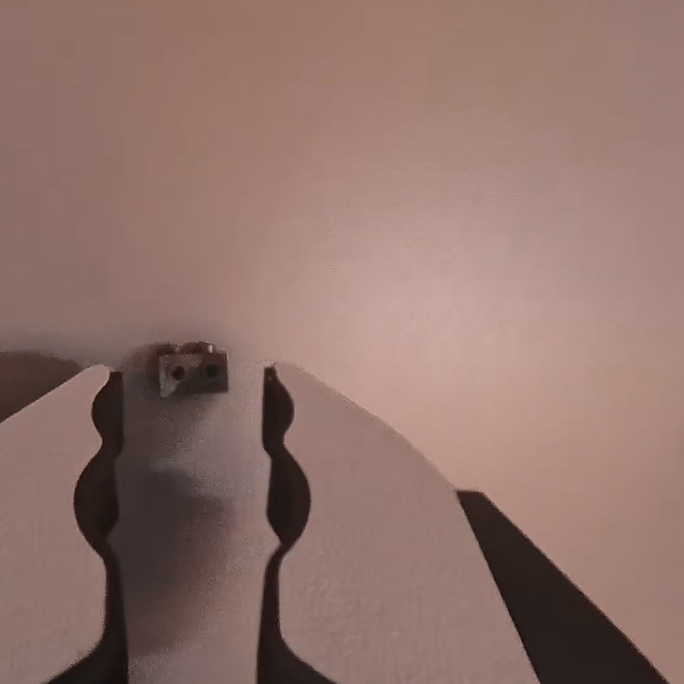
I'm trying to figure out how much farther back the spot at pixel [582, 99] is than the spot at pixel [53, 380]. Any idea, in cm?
4.3 cm

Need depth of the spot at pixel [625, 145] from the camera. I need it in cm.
19.5 cm

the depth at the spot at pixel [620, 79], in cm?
19.3 cm

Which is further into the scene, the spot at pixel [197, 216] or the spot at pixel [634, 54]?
the spot at pixel [634, 54]

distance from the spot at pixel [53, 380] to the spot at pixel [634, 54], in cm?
16.2 cm

